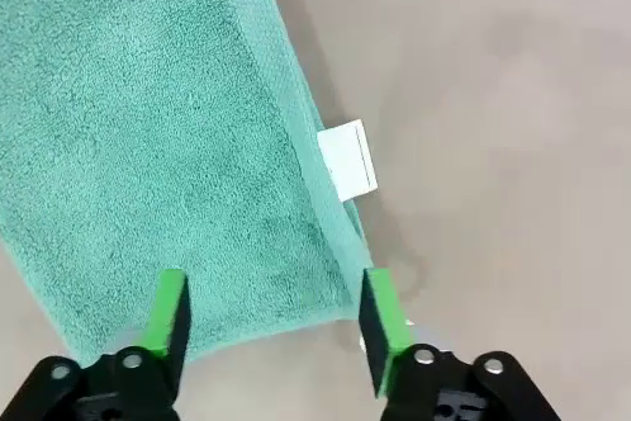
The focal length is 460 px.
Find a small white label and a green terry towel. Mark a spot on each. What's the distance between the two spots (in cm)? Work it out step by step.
Small white label: at (342, 145), depth ≈ 19.1 cm
Green terry towel: at (123, 91), depth ≈ 19.5 cm
Difference in the image plane ≈ 9.8 cm
Depth difference = 19.5 − 19.1 = 0.4 cm
Total distance = √(difference in the image plane² + depth difference²) = √(9.8² + 0.4²) = 9.8 cm
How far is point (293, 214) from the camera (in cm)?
19.5
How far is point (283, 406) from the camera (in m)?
0.235
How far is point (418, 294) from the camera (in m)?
0.208
